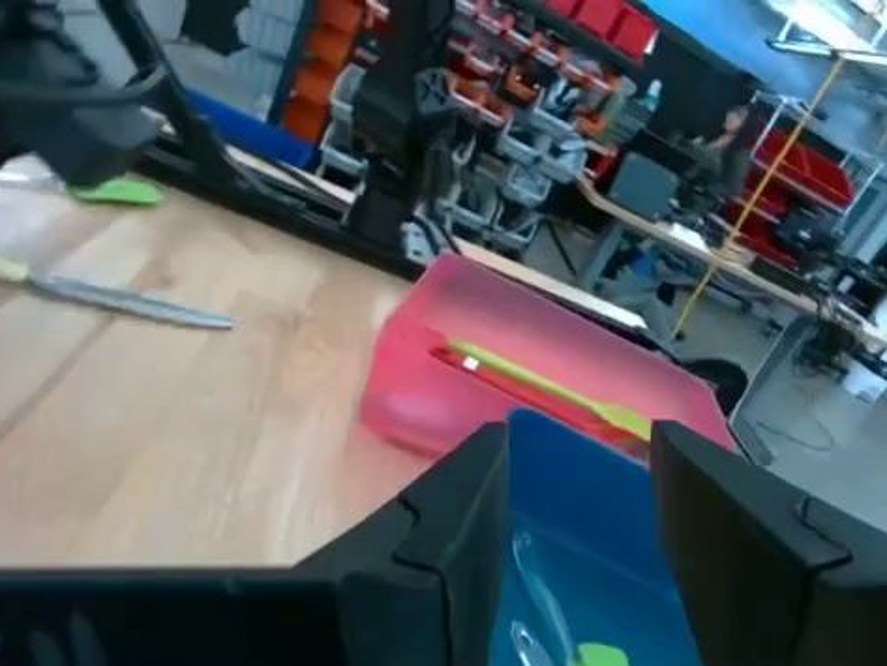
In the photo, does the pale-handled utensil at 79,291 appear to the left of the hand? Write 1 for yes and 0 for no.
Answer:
1
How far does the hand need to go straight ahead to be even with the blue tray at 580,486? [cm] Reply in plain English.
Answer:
It's 20.5 centimetres.
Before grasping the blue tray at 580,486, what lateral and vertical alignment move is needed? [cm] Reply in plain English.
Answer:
The move is 2.5 centimetres right and 14.7 centimetres down.
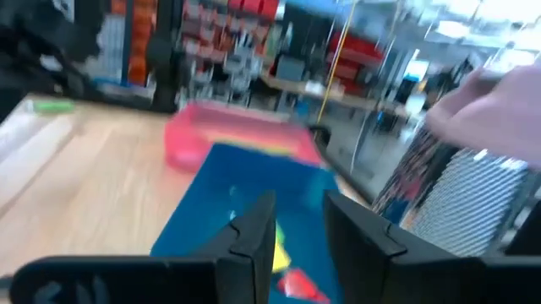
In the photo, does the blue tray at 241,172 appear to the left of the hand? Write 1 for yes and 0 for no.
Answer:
1
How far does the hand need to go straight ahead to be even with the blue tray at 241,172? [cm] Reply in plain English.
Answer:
It's 29.5 centimetres.
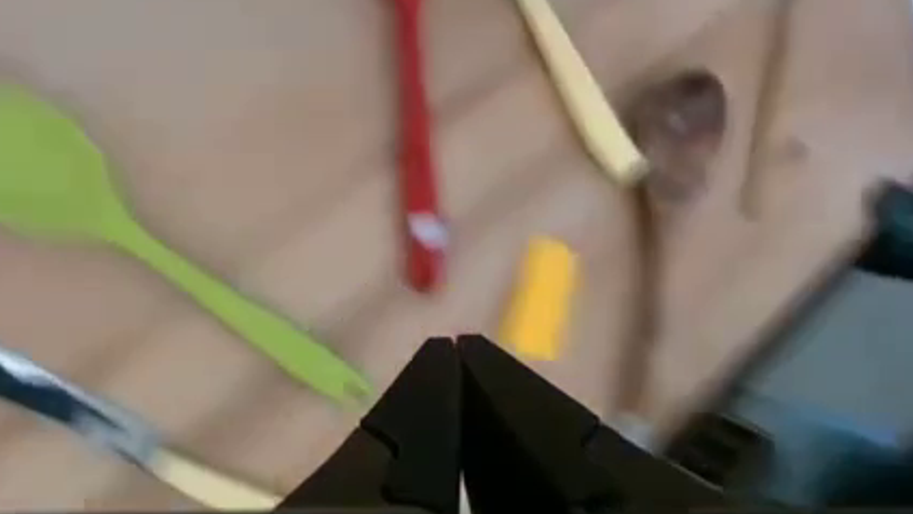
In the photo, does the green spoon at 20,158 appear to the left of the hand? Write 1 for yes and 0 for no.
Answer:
1
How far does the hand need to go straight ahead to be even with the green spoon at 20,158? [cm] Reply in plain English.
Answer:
It's 14.1 centimetres.
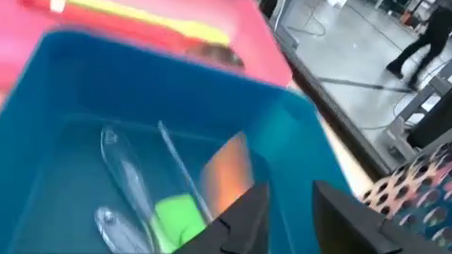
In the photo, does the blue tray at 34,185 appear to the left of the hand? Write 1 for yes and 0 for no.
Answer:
1
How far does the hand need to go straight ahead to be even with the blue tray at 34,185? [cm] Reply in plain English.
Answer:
It's 5.3 centimetres.
